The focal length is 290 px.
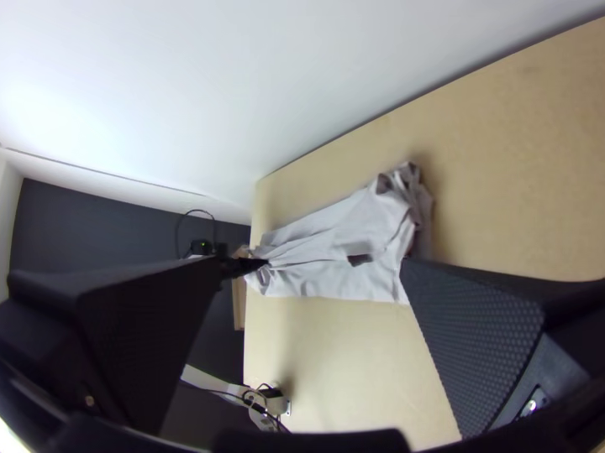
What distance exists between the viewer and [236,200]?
51.28 inches

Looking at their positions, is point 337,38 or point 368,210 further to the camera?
point 368,210

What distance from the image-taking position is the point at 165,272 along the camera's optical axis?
0.073m

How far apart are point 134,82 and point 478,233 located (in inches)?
25.27

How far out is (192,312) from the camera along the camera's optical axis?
87 mm

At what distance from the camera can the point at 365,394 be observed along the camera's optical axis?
0.463 metres

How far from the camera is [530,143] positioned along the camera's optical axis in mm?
275

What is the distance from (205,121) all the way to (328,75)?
0.311 m

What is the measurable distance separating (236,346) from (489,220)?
1.857 meters

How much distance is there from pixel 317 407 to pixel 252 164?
2.285 feet

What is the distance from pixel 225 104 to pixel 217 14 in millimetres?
236

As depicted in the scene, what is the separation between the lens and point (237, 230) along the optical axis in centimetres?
196.7

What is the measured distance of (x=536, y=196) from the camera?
269 millimetres

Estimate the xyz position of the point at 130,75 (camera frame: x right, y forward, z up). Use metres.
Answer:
(-0.325, 0.412, 0.270)

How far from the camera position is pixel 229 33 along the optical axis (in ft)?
1.137

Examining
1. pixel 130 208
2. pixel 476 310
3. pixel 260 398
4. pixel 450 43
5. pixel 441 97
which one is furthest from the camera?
pixel 130 208

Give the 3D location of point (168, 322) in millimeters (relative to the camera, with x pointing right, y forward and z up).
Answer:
(-38, 74, -29)

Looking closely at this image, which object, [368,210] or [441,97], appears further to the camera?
[368,210]

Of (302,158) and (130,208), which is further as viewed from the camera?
(130,208)

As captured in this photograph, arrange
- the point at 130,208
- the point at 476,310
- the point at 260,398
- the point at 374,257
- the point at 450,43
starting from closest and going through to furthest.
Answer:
1. the point at 476,310
2. the point at 450,43
3. the point at 374,257
4. the point at 260,398
5. the point at 130,208

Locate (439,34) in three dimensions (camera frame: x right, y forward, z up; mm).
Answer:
(203, 322, 279)

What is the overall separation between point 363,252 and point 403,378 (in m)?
0.242

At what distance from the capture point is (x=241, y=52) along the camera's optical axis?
388 mm
